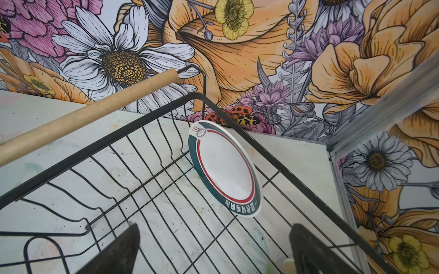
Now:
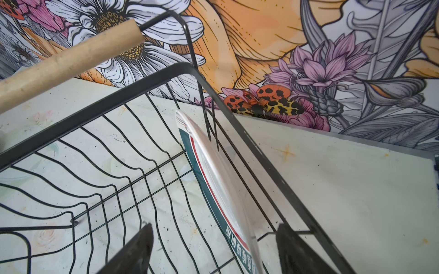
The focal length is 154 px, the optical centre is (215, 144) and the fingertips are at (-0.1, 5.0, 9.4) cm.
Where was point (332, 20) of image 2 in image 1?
[272, 74]
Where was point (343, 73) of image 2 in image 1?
[279, 99]
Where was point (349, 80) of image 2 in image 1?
[282, 103]
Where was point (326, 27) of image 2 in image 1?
[270, 77]
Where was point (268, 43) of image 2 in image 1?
[240, 81]
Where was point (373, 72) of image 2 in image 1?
[292, 99]
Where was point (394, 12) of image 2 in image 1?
[296, 74]
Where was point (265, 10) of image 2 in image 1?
[239, 65]
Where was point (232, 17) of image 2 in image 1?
[219, 67]
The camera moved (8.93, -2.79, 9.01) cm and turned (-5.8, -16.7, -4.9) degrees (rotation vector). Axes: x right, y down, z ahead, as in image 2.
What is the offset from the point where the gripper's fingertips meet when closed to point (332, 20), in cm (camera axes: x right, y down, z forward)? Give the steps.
Match in image 1: (272, 74)
Lens distortion: small
Without the rotation = (272, 74) rotated by (5.8, 16.7, 4.9) degrees = (345, 47)
Shift in y = 47 − 20 = 27 px
Pixels from centre = 47 − 144 = -97 px
Depth = (focal length × move down − pixels from centre × move ahead) ÷ shift = (154 × (-2.79) − (-97) × 9.01) ÷ 27 = (-429.66 − (-873.97)) ÷ 27 = 444.31 ÷ 27 = 16.5 cm
Right of the camera ≈ 12.6 cm
Down from the camera ≈ -12.6 cm
From the fingertips = (right, down, depth) − fingertips = (12.6, -12.6, 16.5) − (-0.1, 5.0, 9.4) = (12.7, -17.6, 7.1) cm
Would the fingertips close on that exact spot? no
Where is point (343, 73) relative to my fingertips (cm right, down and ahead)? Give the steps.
Match in image 1: (279, 99)
Lens distortion: small
Without the rotation = (279, 99) rotated by (5.8, 16.7, 4.9) degrees = (351, 80)
Shift in x = 351 − 343 = 8 px, too small to triangulate
Depth by eye ≈ 19.8 cm
Right of the camera ≈ 16.6 cm
Down from the camera ≈ -8.7 cm
From the fingertips = (right, down, depth) − fingertips = (16.6, -8.7, 19.8) − (-0.1, 5.0, 9.4) = (16.7, -13.7, 10.4) cm
Would the fingertips close on that exact spot? no
